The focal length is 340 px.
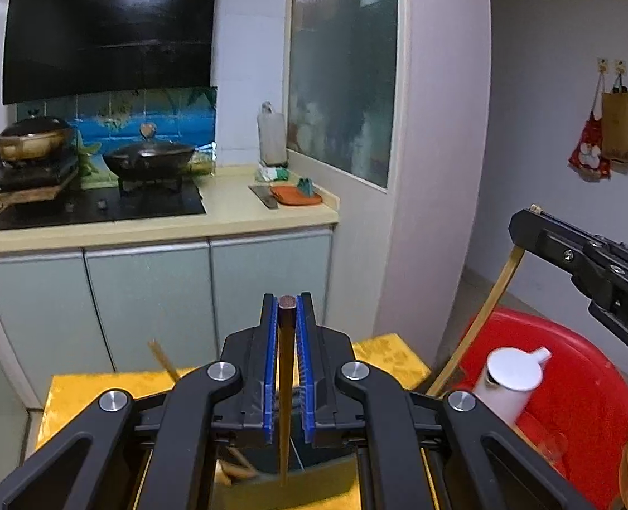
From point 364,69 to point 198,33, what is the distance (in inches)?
26.01

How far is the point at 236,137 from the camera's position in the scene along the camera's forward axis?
1360 millimetres

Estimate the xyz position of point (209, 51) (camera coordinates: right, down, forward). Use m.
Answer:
(-0.371, -0.738, 1.051)

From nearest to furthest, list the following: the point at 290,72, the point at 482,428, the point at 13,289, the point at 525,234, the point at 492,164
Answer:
1. the point at 482,428
2. the point at 525,234
3. the point at 13,289
4. the point at 290,72
5. the point at 492,164

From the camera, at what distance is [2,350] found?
2.491 ft

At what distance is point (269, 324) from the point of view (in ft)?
0.34

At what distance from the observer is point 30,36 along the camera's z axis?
0.71m

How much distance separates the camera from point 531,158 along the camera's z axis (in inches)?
65.80

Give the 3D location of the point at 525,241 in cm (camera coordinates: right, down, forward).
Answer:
(10.4, -0.4, 14.5)

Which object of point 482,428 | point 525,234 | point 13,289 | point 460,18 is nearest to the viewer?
point 482,428

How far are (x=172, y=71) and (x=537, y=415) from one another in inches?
62.89

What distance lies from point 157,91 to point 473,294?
2123 millimetres

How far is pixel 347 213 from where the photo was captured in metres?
0.99

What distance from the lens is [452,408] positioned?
68 mm

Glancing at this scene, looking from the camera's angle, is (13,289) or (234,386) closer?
(234,386)

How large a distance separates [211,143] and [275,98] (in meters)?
0.34

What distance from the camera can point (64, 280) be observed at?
2.543ft

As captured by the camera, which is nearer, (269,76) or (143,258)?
(143,258)

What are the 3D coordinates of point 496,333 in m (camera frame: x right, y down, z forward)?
(0.455, 0.203, 0.758)

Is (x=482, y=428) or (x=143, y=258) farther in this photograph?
(x=143, y=258)

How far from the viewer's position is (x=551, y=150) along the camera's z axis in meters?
1.53

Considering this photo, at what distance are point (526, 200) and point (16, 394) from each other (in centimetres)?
266.6

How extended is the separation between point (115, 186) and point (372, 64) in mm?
1000
